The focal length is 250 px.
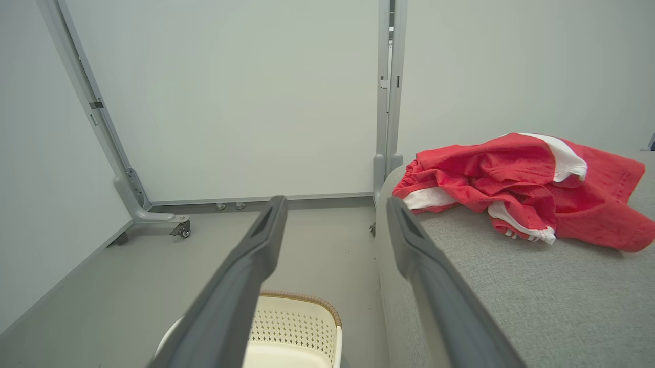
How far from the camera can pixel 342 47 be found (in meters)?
0.764

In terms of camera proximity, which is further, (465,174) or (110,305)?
(110,305)

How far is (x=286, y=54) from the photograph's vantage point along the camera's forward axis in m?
0.778

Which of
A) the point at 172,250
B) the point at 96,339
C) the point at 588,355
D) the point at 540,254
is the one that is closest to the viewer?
the point at 588,355

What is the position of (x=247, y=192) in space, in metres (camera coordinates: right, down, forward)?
(-0.314, 0.034, 1.005)

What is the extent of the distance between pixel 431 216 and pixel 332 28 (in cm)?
64.7

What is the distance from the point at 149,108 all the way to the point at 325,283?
2.747 ft

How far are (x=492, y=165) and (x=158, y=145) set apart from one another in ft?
3.406

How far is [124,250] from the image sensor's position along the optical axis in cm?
90.2

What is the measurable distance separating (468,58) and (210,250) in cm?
104.9

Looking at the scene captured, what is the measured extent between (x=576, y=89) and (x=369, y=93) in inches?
26.59

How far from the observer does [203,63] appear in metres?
0.791

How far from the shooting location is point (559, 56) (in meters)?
0.734

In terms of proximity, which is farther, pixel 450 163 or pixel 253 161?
pixel 253 161

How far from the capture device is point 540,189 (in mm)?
281

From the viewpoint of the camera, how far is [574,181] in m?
0.269

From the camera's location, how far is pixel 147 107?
85.5cm

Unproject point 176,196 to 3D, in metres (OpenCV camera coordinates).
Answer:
(-0.612, 0.049, 1.018)

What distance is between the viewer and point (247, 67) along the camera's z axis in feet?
2.613

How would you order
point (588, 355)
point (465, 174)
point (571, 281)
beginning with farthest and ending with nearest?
1. point (465, 174)
2. point (571, 281)
3. point (588, 355)

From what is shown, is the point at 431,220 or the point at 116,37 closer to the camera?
the point at 431,220

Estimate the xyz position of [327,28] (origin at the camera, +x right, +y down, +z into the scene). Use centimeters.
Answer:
(0.5, -46.9, 74.2)

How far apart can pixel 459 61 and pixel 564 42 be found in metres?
0.316
